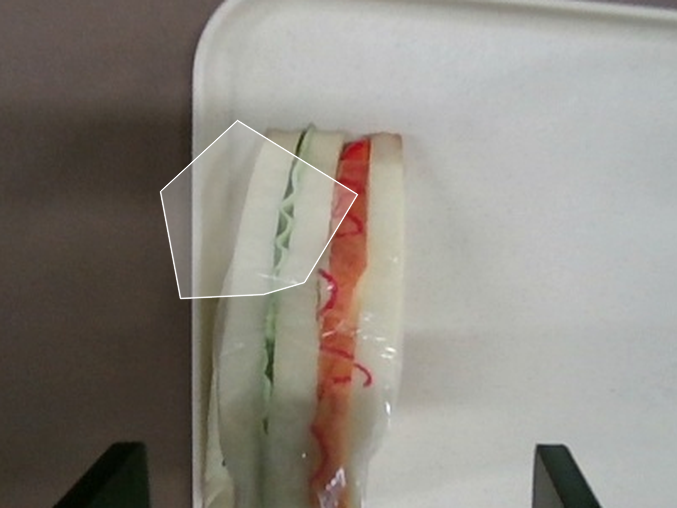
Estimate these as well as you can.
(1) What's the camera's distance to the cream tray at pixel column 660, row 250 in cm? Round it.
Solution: 24 centimeters
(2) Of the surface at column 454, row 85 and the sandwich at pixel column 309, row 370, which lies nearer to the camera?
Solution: the sandwich at pixel column 309, row 370
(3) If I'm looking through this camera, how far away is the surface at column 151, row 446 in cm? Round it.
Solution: 26 centimeters
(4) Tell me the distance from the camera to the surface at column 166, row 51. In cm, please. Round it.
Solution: 22 centimeters
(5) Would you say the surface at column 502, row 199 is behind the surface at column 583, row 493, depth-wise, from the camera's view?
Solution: yes
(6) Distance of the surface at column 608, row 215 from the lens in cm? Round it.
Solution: 23 centimeters
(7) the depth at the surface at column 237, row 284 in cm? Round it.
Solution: 19 centimeters
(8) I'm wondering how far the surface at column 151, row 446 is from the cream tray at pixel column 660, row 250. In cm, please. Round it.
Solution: 21 centimeters
